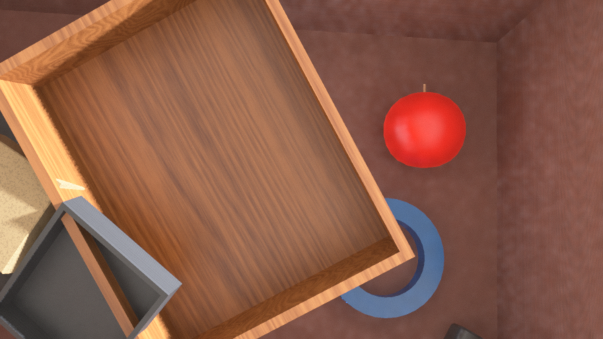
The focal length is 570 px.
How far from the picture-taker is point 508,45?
57.5 cm

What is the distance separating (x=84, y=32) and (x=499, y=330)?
0.46m

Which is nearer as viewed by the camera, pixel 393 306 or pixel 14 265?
pixel 14 265

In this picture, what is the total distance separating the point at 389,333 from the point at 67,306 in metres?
0.31

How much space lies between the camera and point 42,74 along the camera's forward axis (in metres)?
0.40

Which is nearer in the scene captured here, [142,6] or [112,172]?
[142,6]

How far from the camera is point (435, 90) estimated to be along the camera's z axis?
1.953 feet

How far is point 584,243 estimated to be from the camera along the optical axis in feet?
1.37

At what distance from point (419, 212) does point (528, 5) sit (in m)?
0.21

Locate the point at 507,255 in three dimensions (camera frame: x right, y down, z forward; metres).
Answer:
(0.200, 0.083, 0.550)

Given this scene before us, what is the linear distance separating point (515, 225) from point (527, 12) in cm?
20.0

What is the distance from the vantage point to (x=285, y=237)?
0.42 metres

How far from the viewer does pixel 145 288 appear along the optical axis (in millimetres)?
375

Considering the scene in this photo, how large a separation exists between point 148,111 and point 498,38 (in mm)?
376

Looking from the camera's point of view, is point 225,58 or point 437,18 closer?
point 225,58

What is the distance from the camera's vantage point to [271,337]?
55.1 centimetres

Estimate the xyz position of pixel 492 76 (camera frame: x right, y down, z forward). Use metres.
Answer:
(0.203, -0.099, 0.601)

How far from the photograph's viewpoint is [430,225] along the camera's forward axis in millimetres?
552

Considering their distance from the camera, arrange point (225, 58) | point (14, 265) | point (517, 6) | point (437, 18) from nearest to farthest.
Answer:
point (14, 265), point (225, 58), point (517, 6), point (437, 18)

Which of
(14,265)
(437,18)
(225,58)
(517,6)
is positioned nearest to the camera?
(14,265)

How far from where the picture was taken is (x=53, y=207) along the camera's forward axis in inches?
14.82

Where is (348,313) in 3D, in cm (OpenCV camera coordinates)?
(4.7, 14.2, 55.9)

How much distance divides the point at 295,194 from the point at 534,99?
0.812 feet
